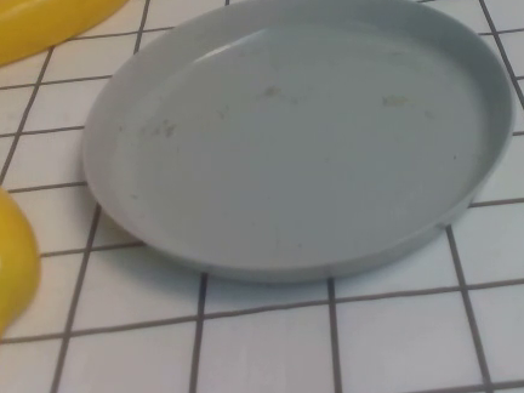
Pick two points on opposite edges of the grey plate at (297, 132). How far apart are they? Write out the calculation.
Actual size ≈ 18.2 cm
Edges: (83, 155), (513, 118)
Apparent size = √((513 − 83)² + (155 − 118)²) = 432 px
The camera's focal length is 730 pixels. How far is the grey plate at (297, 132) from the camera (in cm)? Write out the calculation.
Depth = focal length × actual size / apparent size = 730 × 18.2 / 432 = 30.8 cm
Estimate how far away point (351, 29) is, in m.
0.385
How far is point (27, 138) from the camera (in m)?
0.345
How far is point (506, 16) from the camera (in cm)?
39.2
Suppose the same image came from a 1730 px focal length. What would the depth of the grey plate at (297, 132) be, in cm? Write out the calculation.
Depth = focal length × actual size / apparent size = 1730 × 18.2 / 432 = 72.9 cm
